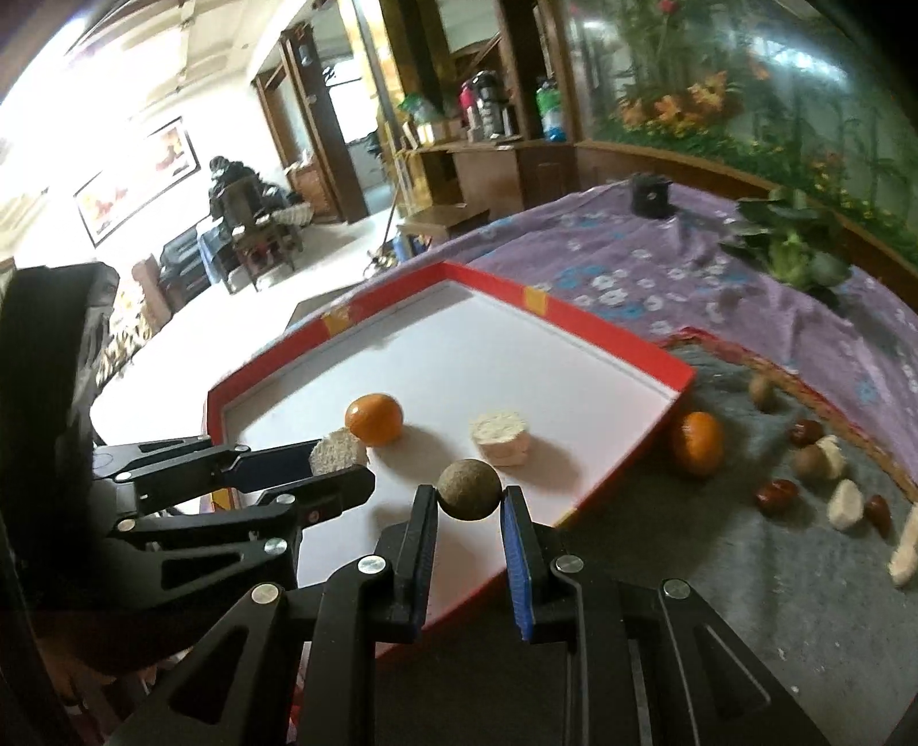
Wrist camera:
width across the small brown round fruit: 0.9 inches
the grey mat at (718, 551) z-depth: 5.1 inches
